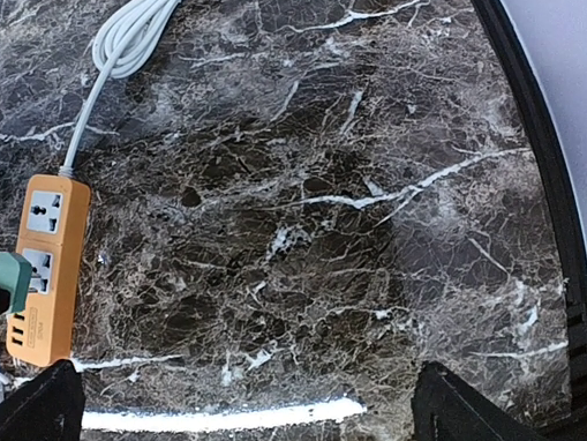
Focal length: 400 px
- Nudge the green plug at pixel (x=7, y=269) a little rightward in the picture: are the white strip at pixel (x=335, y=410) and the green plug at pixel (x=7, y=269) then closer together or further apart?
= closer together
- To get the green plug at pixel (x=7, y=269) more centred, should the arm rotate the camera a bit right?
= no
